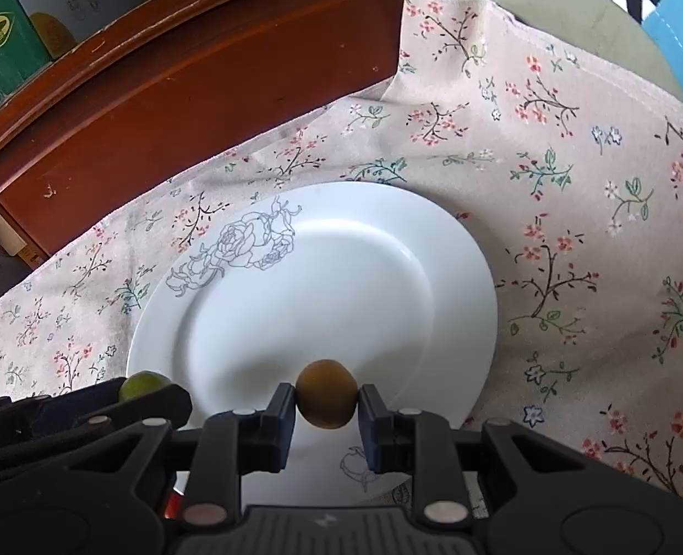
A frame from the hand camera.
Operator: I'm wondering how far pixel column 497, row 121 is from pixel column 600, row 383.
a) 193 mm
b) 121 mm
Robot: a
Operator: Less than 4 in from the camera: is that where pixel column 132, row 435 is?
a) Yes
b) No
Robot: a
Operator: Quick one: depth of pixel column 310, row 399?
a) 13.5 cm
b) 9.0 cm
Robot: a
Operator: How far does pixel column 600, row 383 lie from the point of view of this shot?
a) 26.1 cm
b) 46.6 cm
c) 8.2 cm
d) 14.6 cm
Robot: d
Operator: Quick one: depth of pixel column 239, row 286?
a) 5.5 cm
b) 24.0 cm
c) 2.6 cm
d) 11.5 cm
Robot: b
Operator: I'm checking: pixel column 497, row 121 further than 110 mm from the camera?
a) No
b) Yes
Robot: b
